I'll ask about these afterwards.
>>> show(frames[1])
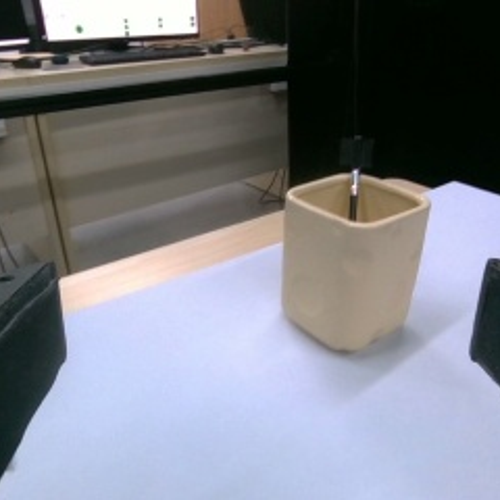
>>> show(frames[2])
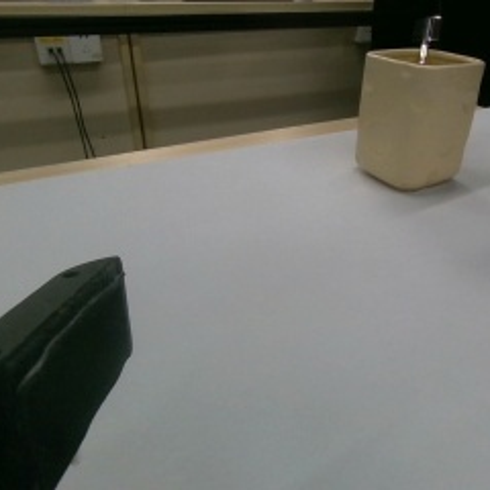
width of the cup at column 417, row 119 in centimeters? It measures about 9.8cm.
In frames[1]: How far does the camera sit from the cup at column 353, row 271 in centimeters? Roughly 29.5cm.
